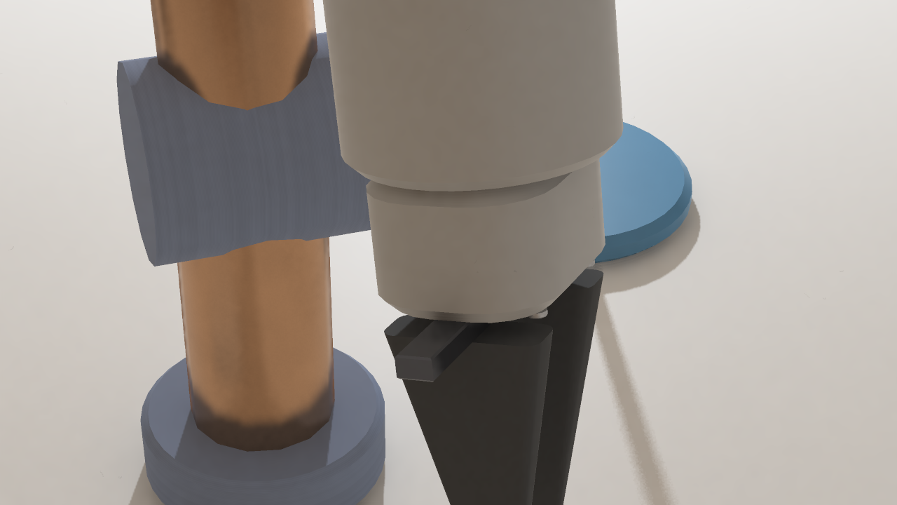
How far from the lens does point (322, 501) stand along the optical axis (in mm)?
866

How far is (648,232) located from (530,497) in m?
0.608

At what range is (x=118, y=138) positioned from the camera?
3.818 feet

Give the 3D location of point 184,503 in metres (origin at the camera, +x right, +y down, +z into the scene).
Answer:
(-0.124, 0.118, 0.869)

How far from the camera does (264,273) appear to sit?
31.93 inches

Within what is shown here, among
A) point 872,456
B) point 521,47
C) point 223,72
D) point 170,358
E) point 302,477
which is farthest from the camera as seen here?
point 170,358

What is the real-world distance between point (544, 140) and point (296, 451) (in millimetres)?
478

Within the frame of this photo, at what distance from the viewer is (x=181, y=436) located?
0.877 m

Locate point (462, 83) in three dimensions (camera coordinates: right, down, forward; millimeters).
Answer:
(3, -37, 408)

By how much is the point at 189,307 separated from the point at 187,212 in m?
0.082

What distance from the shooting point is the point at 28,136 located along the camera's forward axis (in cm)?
116.5

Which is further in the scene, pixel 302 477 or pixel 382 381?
pixel 382 381

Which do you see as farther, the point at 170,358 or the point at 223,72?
the point at 170,358

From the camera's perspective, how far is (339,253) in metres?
1.063

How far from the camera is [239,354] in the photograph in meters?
0.836

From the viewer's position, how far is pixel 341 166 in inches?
30.76

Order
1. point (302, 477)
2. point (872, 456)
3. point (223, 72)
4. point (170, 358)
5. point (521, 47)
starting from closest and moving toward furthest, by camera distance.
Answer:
point (521, 47), point (223, 72), point (302, 477), point (872, 456), point (170, 358)

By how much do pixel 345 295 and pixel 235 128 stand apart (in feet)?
0.901

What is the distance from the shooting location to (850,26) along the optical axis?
129.5cm

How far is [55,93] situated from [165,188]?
475 mm

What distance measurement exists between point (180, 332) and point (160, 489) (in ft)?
0.458

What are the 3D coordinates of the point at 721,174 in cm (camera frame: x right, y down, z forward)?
(16.8, -4.8, 113.5)

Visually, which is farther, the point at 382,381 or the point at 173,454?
the point at 382,381
